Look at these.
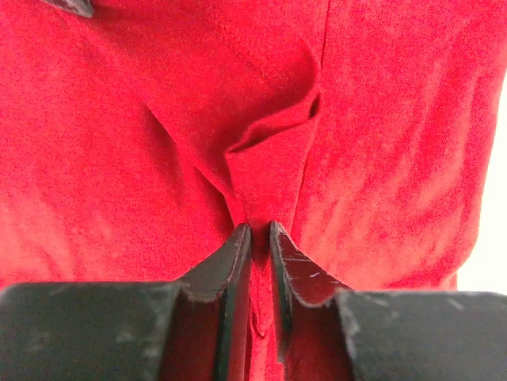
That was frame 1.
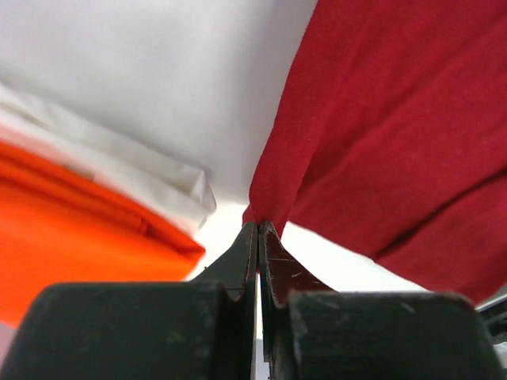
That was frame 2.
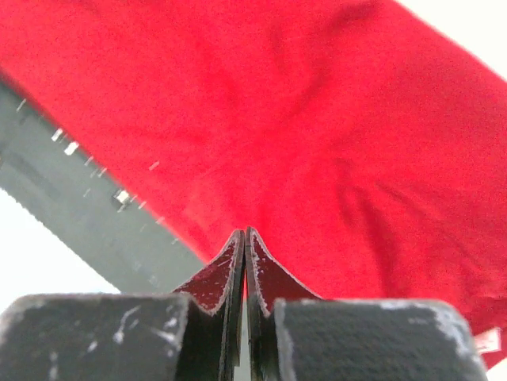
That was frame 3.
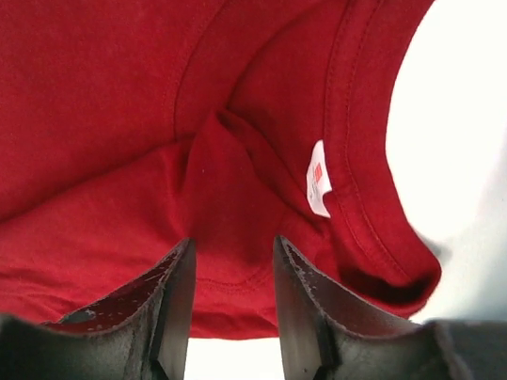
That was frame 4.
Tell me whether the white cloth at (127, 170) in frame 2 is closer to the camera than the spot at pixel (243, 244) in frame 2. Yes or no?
no
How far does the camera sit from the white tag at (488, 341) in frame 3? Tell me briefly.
Somewhere near 21.4 centimetres.
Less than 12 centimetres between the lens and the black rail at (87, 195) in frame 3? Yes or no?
no
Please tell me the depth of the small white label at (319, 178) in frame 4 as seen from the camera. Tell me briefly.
About 16.3 centimetres from the camera.
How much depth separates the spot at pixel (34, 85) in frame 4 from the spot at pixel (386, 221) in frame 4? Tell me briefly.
Estimated 2.5 centimetres.
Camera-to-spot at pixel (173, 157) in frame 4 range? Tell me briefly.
Somewhere near 16.4 centimetres.
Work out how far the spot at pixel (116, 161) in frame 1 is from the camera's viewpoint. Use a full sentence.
The spot at pixel (116, 161) in frame 1 sits about 16.0 centimetres away.
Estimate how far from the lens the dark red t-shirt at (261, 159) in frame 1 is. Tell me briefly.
Close to 14.8 centimetres.
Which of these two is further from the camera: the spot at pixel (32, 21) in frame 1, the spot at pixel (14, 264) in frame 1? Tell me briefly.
It would be the spot at pixel (14, 264) in frame 1.
